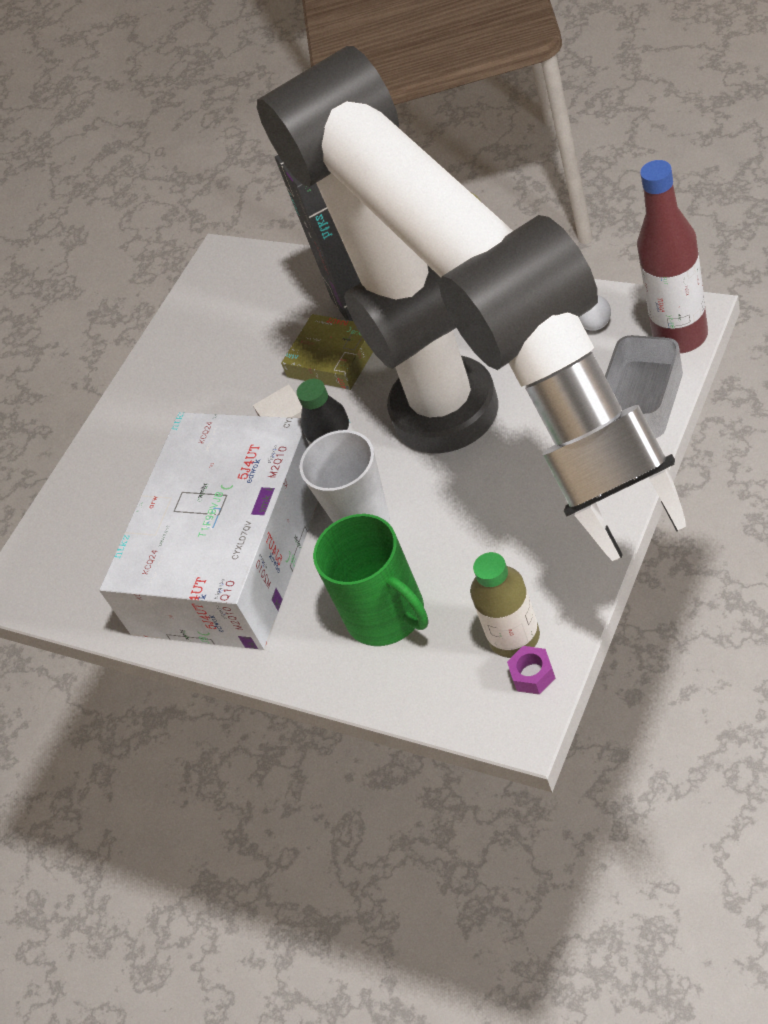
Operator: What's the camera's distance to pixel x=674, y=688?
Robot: about 7.4 feet
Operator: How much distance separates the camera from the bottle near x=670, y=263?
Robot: about 4.9 feet
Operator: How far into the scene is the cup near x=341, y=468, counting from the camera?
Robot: about 5.1 feet
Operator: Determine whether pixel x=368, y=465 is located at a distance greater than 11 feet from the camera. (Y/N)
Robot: N
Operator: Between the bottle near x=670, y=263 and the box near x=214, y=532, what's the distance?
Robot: about 1.8 feet
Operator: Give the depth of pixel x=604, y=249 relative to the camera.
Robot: about 9.4 feet
